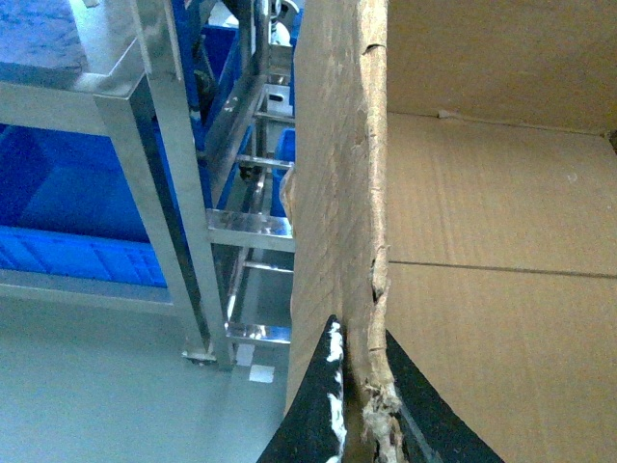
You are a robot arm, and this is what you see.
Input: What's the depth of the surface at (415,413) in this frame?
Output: approximately 0.067 meters
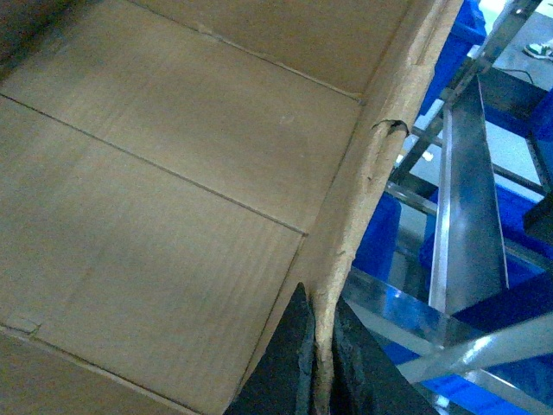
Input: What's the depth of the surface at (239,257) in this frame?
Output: approximately 0.262 meters
